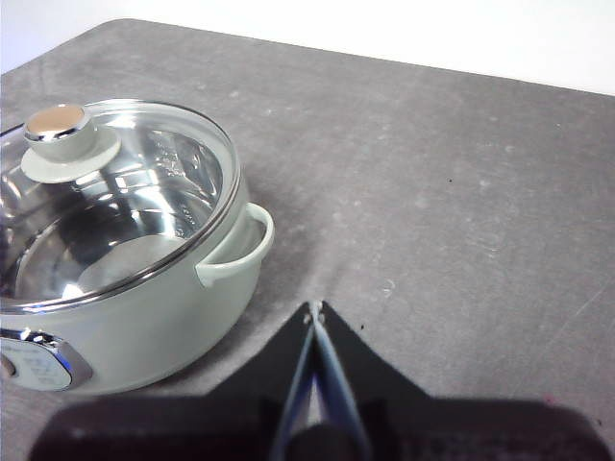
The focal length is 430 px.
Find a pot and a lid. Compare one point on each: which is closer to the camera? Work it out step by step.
Pot: at (144, 316), depth ≈ 29.5 cm
Lid: at (114, 193), depth ≈ 43.8 cm
Compare the depths: 29.5 < 43.8
Closer: pot
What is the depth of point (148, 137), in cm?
41.1
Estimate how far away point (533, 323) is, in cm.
39.1
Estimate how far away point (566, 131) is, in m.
0.590
